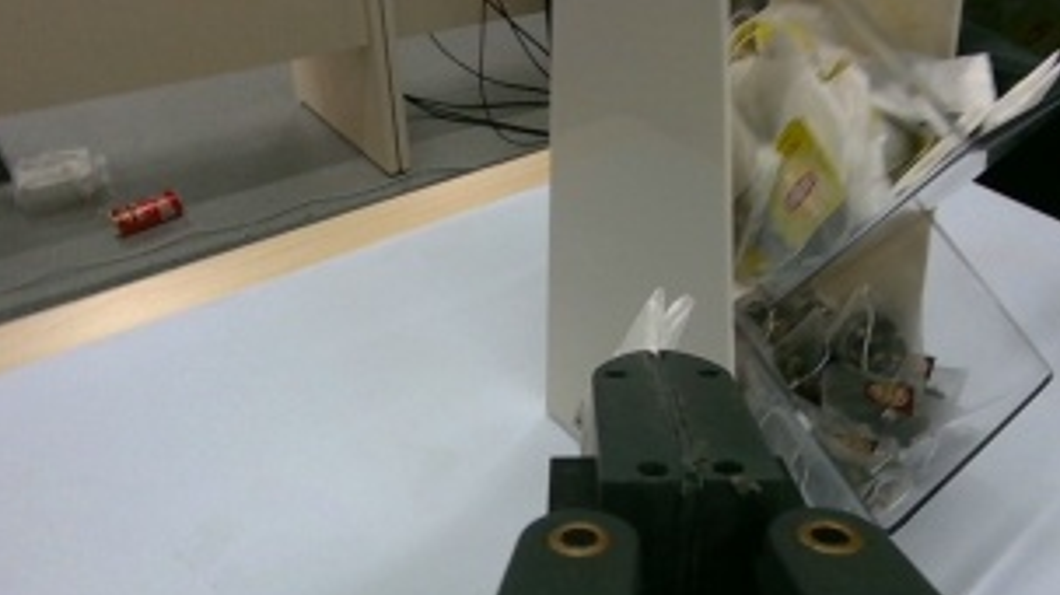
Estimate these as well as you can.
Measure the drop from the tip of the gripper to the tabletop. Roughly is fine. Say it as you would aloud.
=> twenty centimetres
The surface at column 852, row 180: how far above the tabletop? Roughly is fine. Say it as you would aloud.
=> eighteen centimetres
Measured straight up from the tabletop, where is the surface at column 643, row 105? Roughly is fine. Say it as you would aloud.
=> eighteen centimetres
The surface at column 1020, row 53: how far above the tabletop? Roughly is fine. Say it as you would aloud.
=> nineteen centimetres
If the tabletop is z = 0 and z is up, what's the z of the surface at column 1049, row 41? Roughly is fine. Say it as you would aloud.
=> nineteen centimetres
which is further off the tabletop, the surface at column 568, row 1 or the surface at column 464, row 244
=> the surface at column 568, row 1
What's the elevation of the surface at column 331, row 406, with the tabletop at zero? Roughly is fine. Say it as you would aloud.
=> zero centimetres
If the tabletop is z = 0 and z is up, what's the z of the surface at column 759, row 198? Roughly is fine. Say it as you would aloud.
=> sixteen centimetres
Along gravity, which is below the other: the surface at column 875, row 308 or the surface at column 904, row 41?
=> the surface at column 875, row 308
